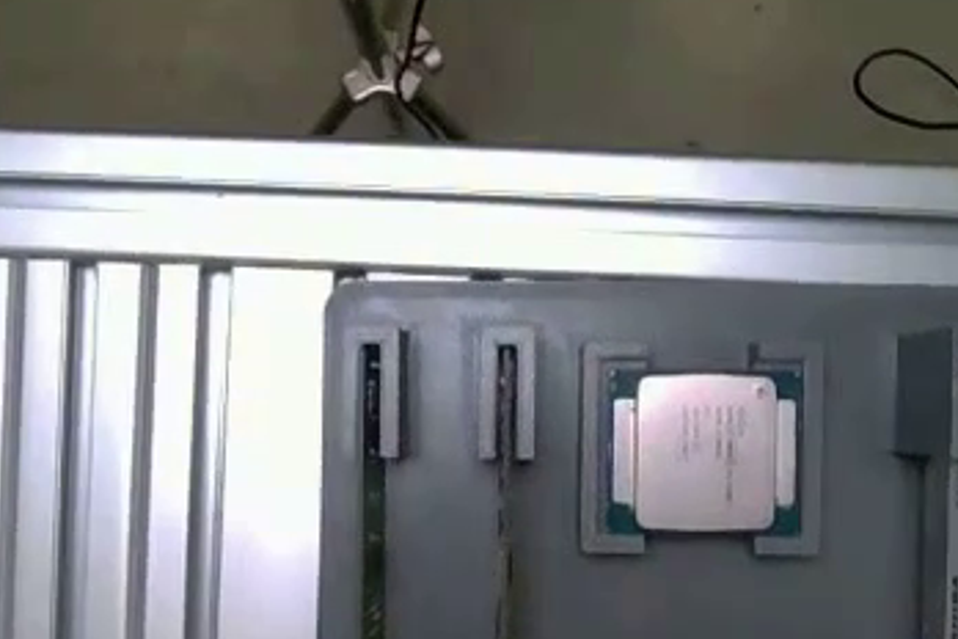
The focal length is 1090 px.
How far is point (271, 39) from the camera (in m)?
1.159
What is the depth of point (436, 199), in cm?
31.3
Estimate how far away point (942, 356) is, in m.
0.268
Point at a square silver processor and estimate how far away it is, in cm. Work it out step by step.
Position in the image: (706, 428)
Endpoints: (706, 375), (706, 530)
Size in pixels = 530 − 375 = 155 px
Real size ≈ 4.1 cm
Distance = focal length × real size / size in pixels = 1090 × 4.1 / 155 = 28.8 cm
